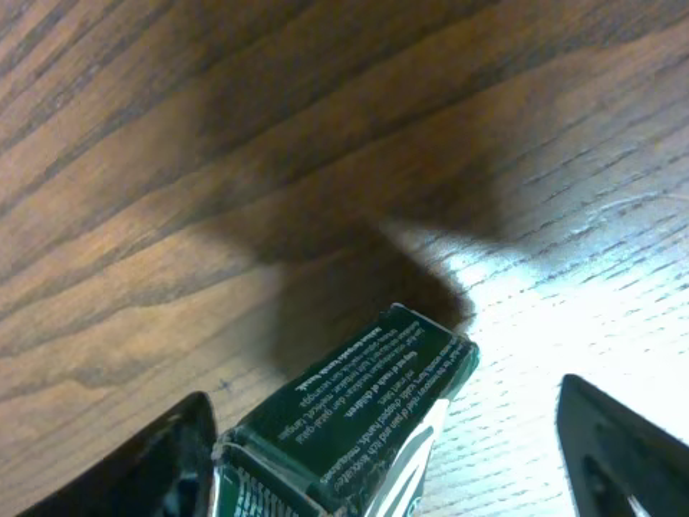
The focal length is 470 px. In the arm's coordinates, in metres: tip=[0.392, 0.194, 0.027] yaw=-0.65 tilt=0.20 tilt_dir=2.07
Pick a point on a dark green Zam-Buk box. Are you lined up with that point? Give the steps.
Dark green Zam-Buk box: at (323, 454)
Where the gripper would land: (399, 338)
Gap right in the picture ≈ -0.004 m
Gap up in the picture ≈ 0.008 m (measured parallel to the ground, though from here the point appears below the landing spot)
Picture right, in the arm's axes = (cos(yaw), sin(yaw)) = (cos(-0.65), sin(-0.65)) = (0.796, -0.605)
Picture up, in the arm's axes = (-sin(yaw), cos(yaw)) = (0.605, 0.796)
Move = gap right × picture right + gap up × picture up = -0.004 × (0.796, -0.605) + 0.008 × (0.605, 0.796) = (0.002, 0.009) m
New position = tip + move = (0.392, 0.194) + (0.002, 0.009) = (0.394, 0.203) m
Length of the move = √(0.002² + 0.009²) = 0.009 m
Lined up (within 0.02 m)? 0.009 < 0.02, so yes
